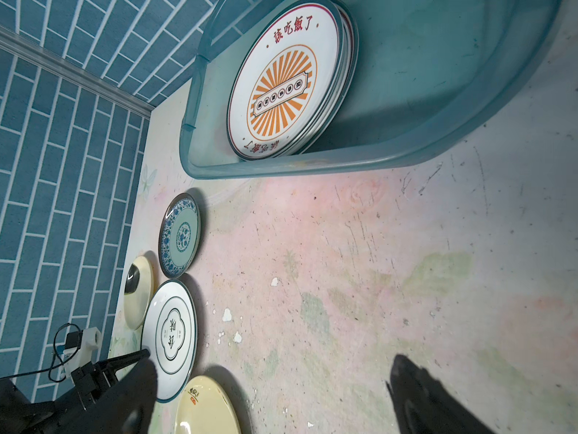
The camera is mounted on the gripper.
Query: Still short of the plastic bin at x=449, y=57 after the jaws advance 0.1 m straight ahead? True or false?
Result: True
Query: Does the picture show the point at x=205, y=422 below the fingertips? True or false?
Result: True.
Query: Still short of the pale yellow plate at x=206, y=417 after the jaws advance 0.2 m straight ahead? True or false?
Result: False
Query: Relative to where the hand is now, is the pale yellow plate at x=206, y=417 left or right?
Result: Pretty sure it's left.
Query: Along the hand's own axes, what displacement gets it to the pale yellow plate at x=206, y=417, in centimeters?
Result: It's 8.5 cm left, 29.0 cm down and 13.5 cm forward.
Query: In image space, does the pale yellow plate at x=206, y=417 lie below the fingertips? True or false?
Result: True.
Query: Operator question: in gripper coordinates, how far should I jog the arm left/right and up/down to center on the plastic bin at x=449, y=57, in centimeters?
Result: The in-plane displacement from the gripper axis to the plastic bin at x=449, y=57 amounts to 15.6 cm right and 11.5 cm up.
